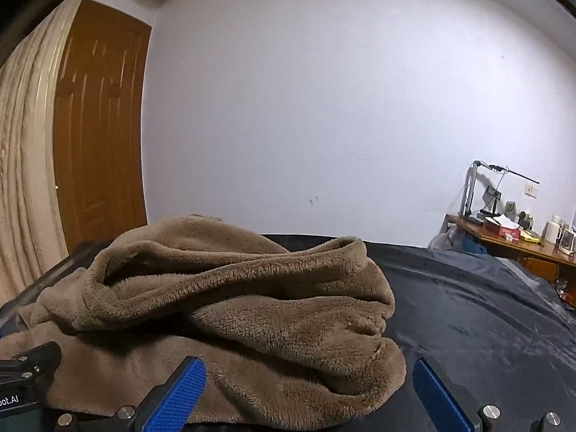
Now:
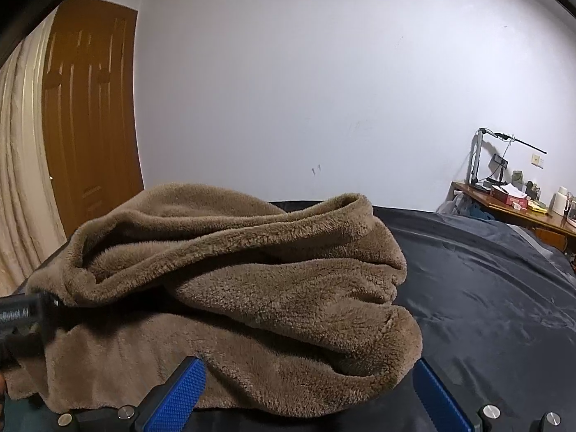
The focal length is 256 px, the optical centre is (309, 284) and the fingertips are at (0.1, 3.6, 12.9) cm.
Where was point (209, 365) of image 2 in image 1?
[221, 384]
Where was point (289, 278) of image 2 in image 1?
[296, 312]
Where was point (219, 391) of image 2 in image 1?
[228, 408]
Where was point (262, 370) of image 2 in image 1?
[268, 389]
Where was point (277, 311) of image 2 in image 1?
[285, 340]
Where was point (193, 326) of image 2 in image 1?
[207, 350]
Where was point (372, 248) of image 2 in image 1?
[366, 283]
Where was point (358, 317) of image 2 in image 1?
[353, 346]
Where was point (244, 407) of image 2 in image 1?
[250, 422]
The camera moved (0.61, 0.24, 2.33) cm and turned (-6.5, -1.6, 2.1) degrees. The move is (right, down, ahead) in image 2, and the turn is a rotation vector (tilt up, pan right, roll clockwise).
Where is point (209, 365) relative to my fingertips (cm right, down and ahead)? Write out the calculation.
In image 1: (221, 384)
Lens distortion: large, but it has little effect on this depth
Corrected for the turn = (221, 384) rotated by (6.5, 1.6, -2.1) degrees = (235, 354)
Parallax in x = 235 − 209 = 26 px
Pixels from centre = 235 − 309 = -74 px
Depth = (focal length × move right − pixels from centre × move ahead) / parallax = (256 × 0.61 − (-74) × 2.33) / 26 = (156.16 − (-172.42)) / 26 = 328.58 / 26 = 12.6 cm
Right of the camera ≈ -5.4 cm
Down from the camera ≈ 4.4 cm
Offset = (right, down, depth) − fingertips = (-5.4, 4.4, 12.6) − (0.1, 3.6, 12.9) = (-5.5, 0.8, -0.3) cm
Between the fingers? no
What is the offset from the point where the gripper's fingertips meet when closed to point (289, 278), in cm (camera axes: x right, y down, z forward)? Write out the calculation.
In image 1: (296, 312)
Lens distortion: small
Corrected for the turn = (296, 312) rotated by (6.5, 1.6, -2.1) degrees = (304, 283)
Parallax in x = 304 − 289 = 15 px
Pixels from centre = 304 − 309 = -5 px
Depth = (focal length × move right − pixels from centre × move ahead) / parallax = (256 × 0.61 − (-5) × 2.33) / 15 = (156.16 − (-11.65)) / 15 = 167.81 / 15 = 11.2 cm
Right of the camera = (x − centre x) × depth / focal length = (289 − 309) × 11.2 / 256 = -0.9 cm
Down from the camera = (y − centre y) × depth / focal length = (278 − 284) × 11.2 / 256 = -0.3 cm
Offset = (right, down, depth) − fingertips = (-0.9, -0.3, 11.2) − (0.1, 3.6, 12.9) = (-1.0, -3.9, -1.7) cm
Between the fingers? no
